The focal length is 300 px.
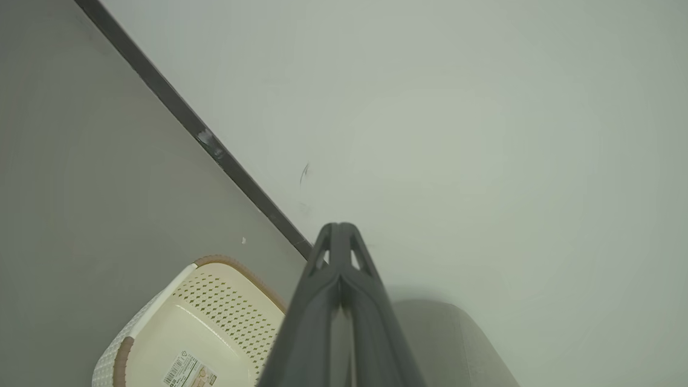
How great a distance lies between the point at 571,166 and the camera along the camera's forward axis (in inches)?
20.95

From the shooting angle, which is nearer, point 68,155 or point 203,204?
point 68,155

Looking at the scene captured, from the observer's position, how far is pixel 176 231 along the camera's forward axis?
0.52 meters

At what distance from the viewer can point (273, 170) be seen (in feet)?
2.22

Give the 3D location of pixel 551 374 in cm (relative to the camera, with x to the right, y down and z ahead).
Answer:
(63.2, 55.4, 86.3)

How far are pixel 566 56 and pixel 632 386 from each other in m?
1.03

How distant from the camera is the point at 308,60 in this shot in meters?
0.53

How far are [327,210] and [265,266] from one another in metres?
0.19

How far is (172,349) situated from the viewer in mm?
435

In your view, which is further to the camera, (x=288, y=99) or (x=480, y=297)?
(x=480, y=297)

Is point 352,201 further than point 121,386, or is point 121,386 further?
point 352,201

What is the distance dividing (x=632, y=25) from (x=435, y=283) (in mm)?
633

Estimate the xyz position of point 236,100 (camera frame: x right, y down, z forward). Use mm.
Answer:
(-220, -193, 600)

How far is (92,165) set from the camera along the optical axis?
1.457 feet

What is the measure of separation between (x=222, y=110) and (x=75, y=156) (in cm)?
27.1

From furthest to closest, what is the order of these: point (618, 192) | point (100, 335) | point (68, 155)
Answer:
point (618, 192) > point (68, 155) > point (100, 335)

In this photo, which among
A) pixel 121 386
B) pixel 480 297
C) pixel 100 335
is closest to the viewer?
pixel 121 386

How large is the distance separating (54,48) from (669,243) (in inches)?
47.84

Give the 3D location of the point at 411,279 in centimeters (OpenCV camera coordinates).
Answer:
(17.7, 22.5, 77.0)

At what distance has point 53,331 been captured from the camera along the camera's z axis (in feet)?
1.08

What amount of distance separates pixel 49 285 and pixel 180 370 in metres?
0.21

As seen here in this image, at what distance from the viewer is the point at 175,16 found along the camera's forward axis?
53.2cm

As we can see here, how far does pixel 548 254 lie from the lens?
643mm
